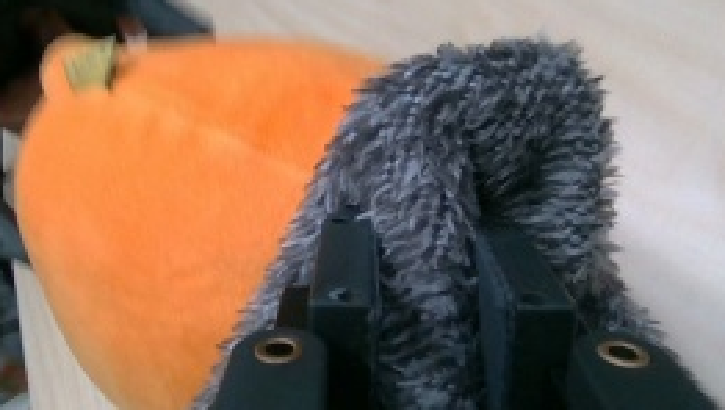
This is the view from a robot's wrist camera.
Please determine how far apart the surface at <516, 350> and the surface at <1, 300> are.
1.549 metres
Let me know the depth of the surface at <593, 59>.
0.248 metres
What's the camera depth reading for the surface at <516, 350>?
0.070 metres
Depth-wise, which is further back, the surface at <1, 300> or the surface at <449, 225>?
the surface at <1, 300>
Distance from camera: which is greater, the surface at <543, 281> or the surface at <117, 223>?
the surface at <117, 223>
please estimate depth for the surface at <89, 264>
0.137 metres
